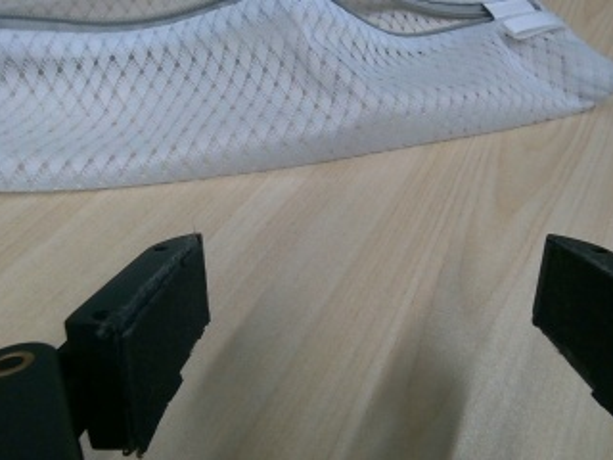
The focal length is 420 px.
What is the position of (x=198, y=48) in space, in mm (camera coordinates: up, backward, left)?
(70, -164, 42)

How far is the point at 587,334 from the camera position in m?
0.08

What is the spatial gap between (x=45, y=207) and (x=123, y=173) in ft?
0.08

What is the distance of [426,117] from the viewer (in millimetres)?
166

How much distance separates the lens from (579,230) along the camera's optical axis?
14.6cm

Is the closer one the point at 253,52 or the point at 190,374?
the point at 190,374

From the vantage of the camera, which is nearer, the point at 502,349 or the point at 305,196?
the point at 502,349

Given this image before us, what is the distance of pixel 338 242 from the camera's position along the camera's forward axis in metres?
0.14

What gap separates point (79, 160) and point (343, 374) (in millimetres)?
112

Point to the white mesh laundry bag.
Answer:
[246, 106]

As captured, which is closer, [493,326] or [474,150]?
[493,326]

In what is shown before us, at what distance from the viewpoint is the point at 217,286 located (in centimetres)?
12.7

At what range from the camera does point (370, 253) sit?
136mm

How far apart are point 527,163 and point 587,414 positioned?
93mm

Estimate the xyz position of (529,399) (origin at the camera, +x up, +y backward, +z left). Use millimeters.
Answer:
(-49, -115, -64)

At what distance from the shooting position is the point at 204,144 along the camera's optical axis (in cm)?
15.0

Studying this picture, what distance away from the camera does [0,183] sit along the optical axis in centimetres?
13.9

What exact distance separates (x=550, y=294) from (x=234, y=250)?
0.09m
